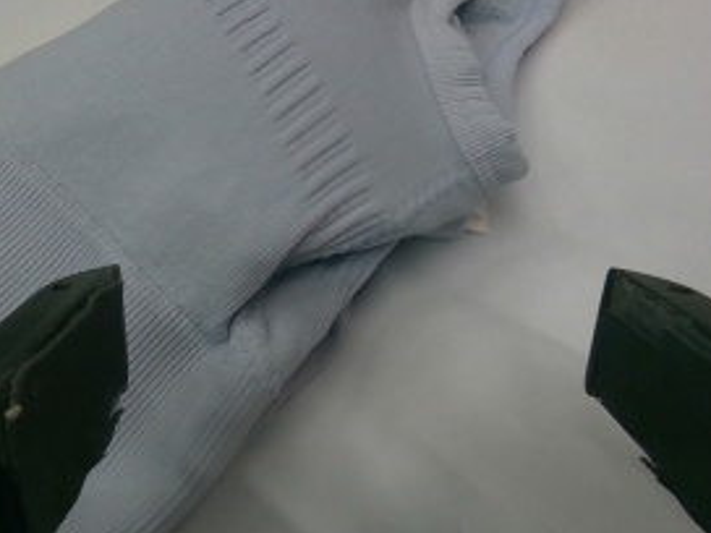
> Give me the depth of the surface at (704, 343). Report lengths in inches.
Around 3.0 in.
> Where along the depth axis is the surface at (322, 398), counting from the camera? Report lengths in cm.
Around 14.2 cm.
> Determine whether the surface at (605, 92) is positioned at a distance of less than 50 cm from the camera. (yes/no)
Yes.
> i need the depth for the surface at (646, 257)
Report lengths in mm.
Around 169 mm.
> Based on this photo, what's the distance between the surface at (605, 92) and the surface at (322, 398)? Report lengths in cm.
Around 16.1 cm.
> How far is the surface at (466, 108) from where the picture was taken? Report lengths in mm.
Around 145 mm.
